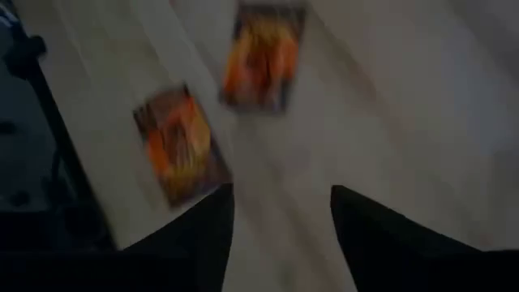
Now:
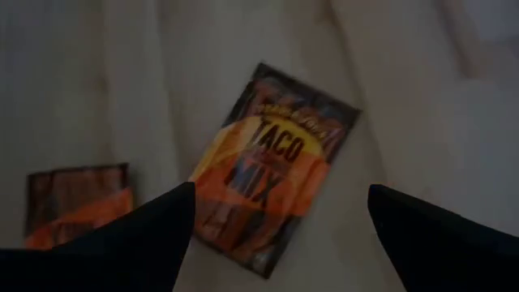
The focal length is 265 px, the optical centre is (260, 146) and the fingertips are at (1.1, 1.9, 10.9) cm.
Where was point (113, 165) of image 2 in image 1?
[179, 87]
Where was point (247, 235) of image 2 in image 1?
[264, 89]
